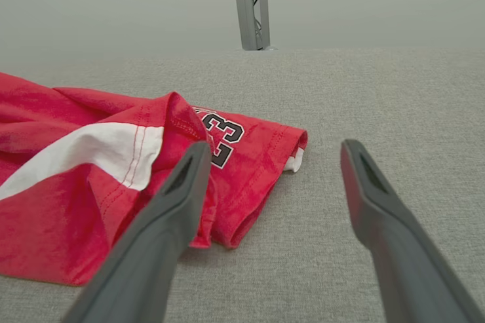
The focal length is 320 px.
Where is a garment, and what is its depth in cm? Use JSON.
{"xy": [25, 166], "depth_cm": 20.0}
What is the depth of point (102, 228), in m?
0.204
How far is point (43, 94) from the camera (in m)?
0.258
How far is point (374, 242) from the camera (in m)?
0.078
